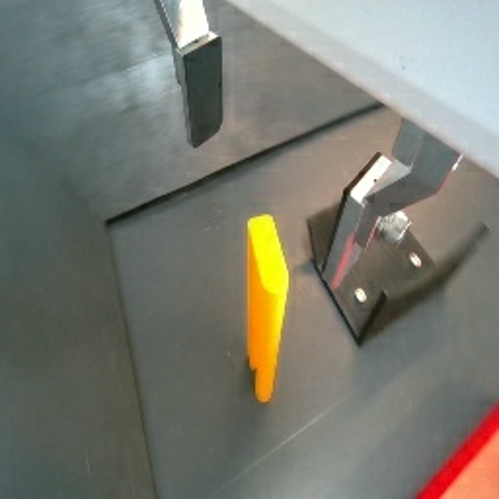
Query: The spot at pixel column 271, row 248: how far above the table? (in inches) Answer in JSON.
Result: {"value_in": 6.0}
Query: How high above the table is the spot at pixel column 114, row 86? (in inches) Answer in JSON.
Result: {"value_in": 3.3}
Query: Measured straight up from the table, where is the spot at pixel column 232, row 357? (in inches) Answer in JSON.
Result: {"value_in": 0.0}
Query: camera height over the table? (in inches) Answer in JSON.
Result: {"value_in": 11.3}
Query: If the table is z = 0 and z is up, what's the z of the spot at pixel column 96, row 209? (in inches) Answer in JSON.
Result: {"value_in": 0.7}
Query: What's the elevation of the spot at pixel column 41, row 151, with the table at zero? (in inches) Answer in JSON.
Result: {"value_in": 2.5}
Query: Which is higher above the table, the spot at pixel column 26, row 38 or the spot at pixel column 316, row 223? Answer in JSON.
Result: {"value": "spot at pixel column 26, row 38"}
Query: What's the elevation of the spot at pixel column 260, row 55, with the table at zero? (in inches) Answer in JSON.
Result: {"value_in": 2.9}
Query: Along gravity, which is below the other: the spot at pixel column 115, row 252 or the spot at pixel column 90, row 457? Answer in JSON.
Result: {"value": "spot at pixel column 115, row 252"}
